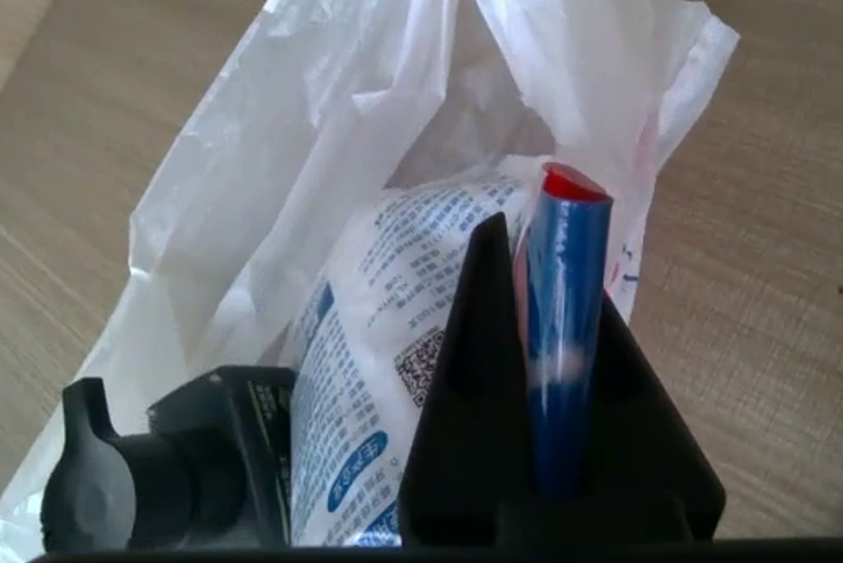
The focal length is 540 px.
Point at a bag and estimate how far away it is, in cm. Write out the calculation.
Position in the image: (400, 77)
Edges: (130, 222), (716, 83)
Apparent span = √((716 − 130)² + (222 − 83)²) = 602 px
True span ≈ 27.8 cm
Depth = focal length × true span / apparent span = 540 × 27.8 / 602 = 24.9 cm
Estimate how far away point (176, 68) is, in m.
0.340
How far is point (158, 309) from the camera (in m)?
0.263
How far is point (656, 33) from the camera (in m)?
0.190
